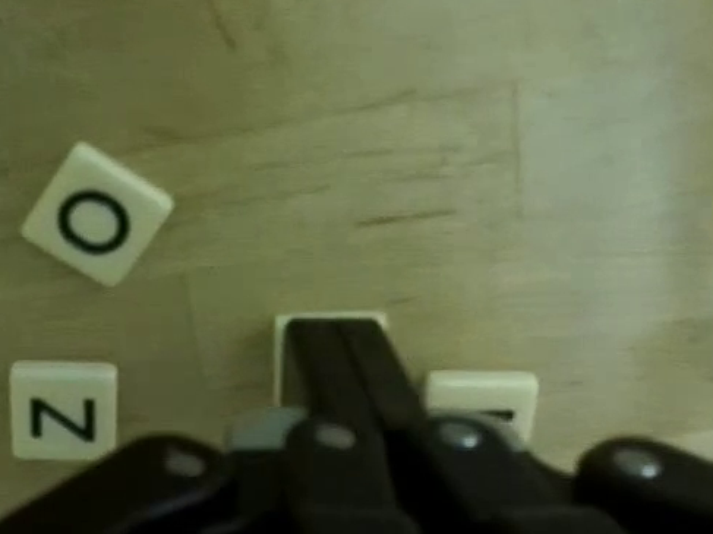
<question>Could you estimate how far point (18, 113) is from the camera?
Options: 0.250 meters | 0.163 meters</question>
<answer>0.163 meters</answer>
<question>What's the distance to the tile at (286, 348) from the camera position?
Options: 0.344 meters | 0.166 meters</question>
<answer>0.166 meters</answer>
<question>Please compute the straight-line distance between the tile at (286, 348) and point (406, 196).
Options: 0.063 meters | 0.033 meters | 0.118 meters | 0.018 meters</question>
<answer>0.033 meters</answer>
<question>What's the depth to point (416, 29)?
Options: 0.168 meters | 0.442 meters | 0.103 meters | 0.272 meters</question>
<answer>0.168 meters</answer>
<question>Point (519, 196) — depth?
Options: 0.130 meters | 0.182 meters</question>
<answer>0.182 meters</answer>
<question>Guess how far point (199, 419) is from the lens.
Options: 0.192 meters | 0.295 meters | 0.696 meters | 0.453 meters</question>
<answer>0.192 meters</answer>
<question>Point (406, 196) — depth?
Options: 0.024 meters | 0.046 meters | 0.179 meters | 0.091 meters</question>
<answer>0.179 meters</answer>
